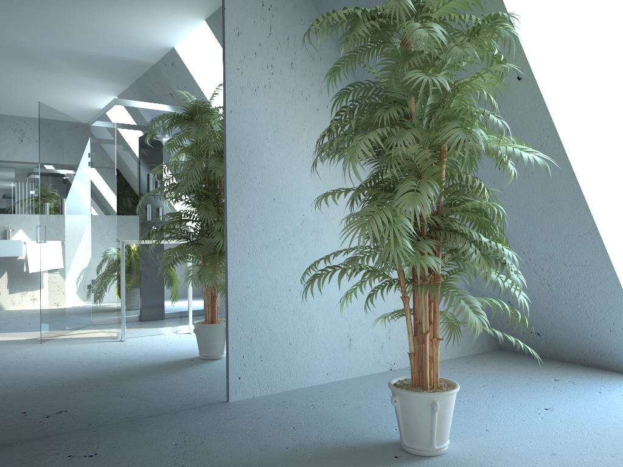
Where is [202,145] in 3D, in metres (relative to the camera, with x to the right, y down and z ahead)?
(-0.57, -0.46, 2.80)

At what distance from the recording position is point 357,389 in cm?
305

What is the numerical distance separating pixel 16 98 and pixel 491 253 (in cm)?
206

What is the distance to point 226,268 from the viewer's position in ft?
9.38

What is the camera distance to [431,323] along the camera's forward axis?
220cm

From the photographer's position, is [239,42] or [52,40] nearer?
[52,40]

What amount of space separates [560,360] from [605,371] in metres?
0.34

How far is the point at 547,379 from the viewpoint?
10.5 ft

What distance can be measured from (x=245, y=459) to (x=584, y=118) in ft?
7.55

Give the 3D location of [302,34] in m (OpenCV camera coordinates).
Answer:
(-0.05, -1.15, 3.14)

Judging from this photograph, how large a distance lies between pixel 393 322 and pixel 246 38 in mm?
1946

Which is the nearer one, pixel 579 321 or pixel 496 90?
pixel 496 90

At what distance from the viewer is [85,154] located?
248 centimetres

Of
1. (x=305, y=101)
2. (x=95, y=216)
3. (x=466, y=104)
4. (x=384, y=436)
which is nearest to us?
(x=466, y=104)

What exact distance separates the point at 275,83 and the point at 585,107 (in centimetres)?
164

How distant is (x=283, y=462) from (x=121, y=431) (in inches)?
32.6

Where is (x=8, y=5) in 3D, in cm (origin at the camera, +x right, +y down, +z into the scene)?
(-130, -98, 231)

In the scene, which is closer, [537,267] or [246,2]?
[246,2]

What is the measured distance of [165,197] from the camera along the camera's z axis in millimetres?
2685

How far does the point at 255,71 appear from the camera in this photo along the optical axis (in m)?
2.96

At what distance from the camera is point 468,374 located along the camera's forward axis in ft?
11.0

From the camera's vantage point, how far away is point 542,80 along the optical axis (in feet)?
8.37

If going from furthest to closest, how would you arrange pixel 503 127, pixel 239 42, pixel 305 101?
pixel 305 101 > pixel 239 42 > pixel 503 127
